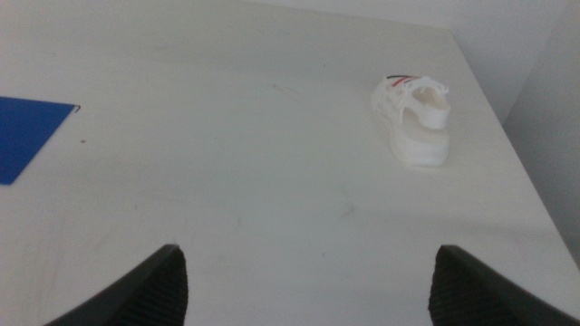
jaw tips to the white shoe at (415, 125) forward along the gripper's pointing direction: 26 cm
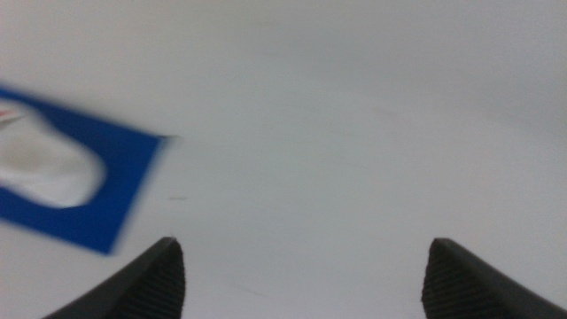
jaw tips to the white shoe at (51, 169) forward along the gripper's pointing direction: 20 cm
